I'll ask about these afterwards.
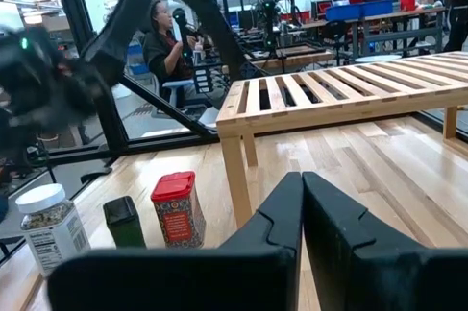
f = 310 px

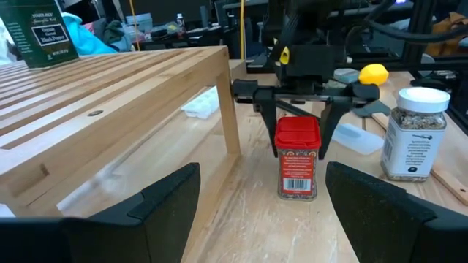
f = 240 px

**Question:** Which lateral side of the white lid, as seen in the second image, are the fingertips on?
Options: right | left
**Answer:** left

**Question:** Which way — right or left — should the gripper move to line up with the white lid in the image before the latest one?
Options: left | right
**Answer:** left

